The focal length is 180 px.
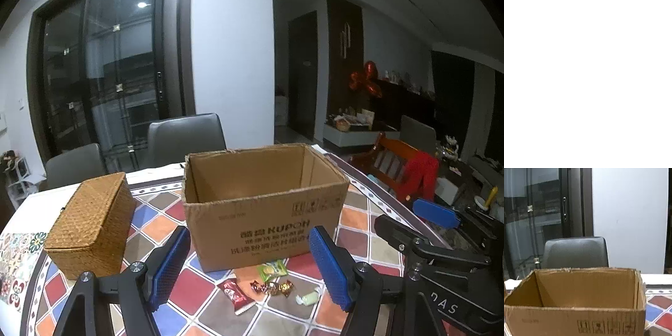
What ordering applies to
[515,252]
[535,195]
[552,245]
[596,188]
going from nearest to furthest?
[552,245] < [596,188] < [535,195] < [515,252]

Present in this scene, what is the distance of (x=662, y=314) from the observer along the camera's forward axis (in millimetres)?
423

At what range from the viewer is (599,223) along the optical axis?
56.04 inches

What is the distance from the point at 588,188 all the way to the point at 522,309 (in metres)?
1.276

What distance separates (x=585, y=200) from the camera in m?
1.399

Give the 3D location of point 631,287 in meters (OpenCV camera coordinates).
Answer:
(0.093, 0.075, 0.358)

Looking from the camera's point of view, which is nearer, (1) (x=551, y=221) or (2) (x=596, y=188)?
(2) (x=596, y=188)

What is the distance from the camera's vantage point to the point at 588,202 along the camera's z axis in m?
1.401

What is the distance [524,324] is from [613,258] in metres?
1.267

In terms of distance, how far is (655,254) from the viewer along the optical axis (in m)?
1.419

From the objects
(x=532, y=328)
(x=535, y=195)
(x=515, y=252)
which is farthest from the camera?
(x=515, y=252)

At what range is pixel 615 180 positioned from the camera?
1.314m

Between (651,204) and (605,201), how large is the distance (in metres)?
0.361

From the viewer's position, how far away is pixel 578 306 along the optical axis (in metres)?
0.397

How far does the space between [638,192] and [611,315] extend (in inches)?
50.54

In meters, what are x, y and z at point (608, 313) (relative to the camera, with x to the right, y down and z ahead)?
(0.026, 0.081, 0.219)

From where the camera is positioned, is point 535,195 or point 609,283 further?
point 535,195

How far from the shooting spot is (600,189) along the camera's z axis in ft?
4.435

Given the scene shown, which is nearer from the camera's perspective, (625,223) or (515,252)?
(625,223)

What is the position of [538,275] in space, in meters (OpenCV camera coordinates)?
(-0.114, 0.050, 0.395)

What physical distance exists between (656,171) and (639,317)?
53.45 inches

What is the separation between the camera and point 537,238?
166.3 centimetres

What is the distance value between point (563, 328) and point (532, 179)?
5.173 ft
